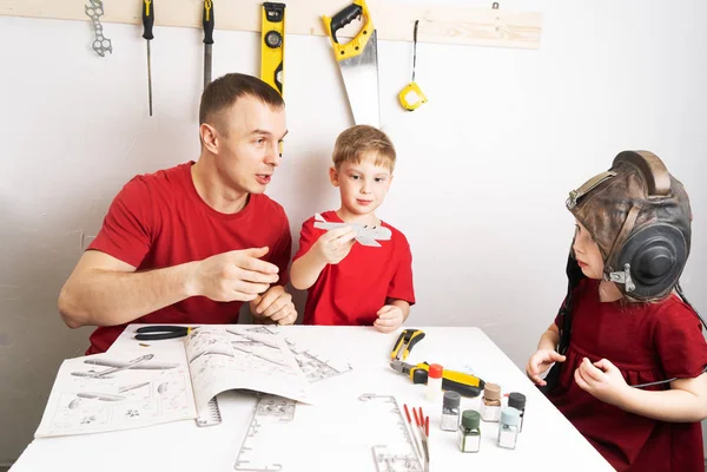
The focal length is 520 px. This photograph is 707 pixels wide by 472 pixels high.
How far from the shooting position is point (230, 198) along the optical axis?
1627mm

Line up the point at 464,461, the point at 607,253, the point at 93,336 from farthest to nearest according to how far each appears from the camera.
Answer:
1. the point at 93,336
2. the point at 607,253
3. the point at 464,461

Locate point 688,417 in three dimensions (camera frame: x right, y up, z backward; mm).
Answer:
(759, -410, -1184)

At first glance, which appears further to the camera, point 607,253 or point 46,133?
point 46,133

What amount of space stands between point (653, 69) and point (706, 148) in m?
0.38

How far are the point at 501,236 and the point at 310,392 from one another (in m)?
1.25

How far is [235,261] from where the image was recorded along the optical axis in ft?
3.82

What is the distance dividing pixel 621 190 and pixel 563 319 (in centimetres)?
45

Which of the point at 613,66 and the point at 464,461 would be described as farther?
the point at 613,66

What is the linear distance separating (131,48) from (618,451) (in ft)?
6.08

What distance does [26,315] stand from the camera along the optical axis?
1.86m

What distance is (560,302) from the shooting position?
2.10m

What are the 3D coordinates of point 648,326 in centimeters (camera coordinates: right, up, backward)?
(71, -22, -126)

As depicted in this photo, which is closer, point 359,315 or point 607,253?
point 607,253

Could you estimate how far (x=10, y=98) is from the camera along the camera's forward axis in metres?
1.72

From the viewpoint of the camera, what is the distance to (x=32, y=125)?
1747mm

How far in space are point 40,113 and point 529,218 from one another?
1788 mm

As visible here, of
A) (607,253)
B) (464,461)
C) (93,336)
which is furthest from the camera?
(93,336)

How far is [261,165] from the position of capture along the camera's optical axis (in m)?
1.56

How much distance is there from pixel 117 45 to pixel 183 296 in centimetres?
98

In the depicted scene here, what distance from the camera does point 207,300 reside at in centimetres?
163

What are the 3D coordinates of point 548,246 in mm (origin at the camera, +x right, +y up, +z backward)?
(770, -40, -2062)

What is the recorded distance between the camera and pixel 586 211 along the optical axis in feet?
4.14
